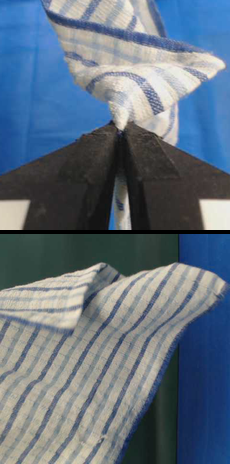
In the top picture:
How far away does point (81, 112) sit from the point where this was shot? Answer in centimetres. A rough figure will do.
63 cm
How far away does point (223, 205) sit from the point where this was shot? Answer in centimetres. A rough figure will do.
9 cm
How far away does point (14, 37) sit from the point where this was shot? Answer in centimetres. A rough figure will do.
74 cm
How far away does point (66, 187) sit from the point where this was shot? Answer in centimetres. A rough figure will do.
9 cm
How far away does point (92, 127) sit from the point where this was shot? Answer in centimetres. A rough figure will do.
62 cm
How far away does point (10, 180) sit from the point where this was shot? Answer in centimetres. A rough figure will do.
9 cm
